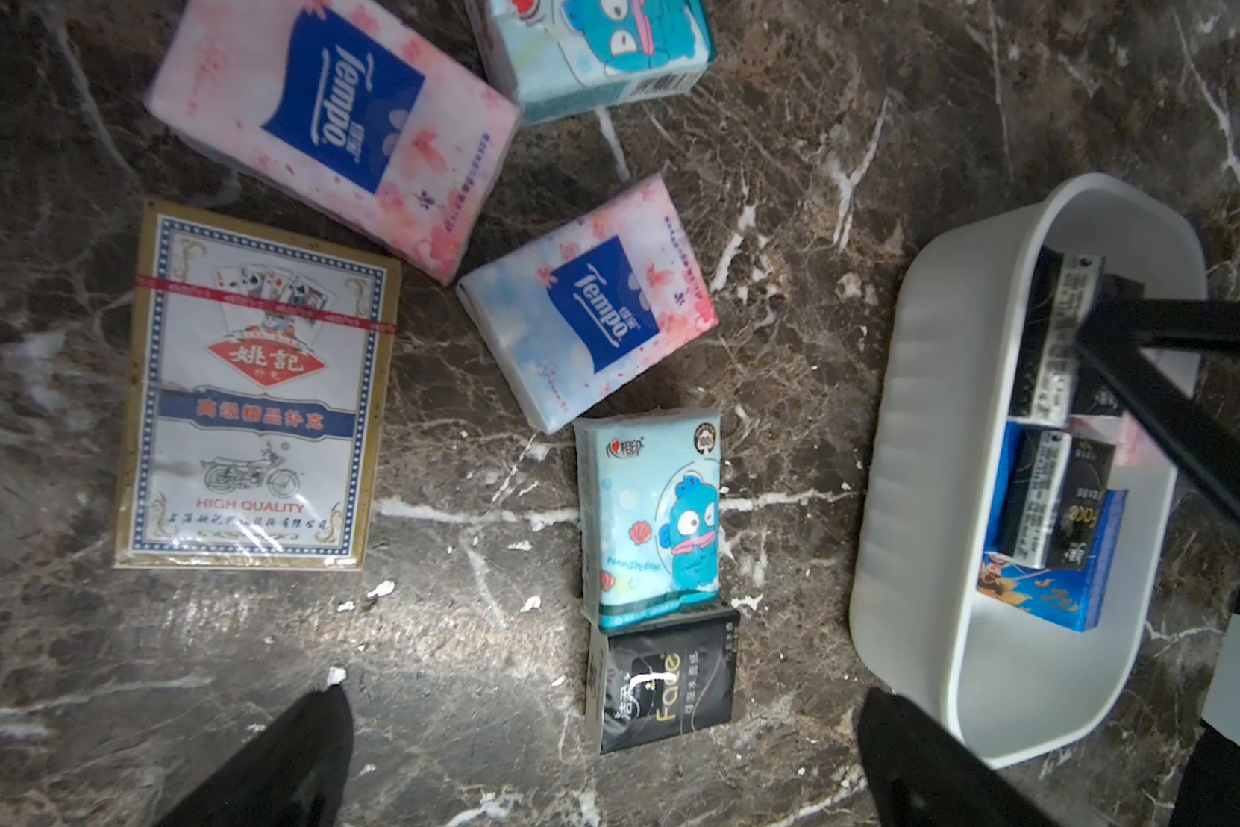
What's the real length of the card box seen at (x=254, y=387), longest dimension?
8.7 cm
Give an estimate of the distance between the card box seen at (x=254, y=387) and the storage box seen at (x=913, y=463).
25.3 cm
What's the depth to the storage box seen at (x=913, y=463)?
23.0 cm
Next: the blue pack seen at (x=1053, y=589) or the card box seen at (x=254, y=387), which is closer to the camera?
The card box
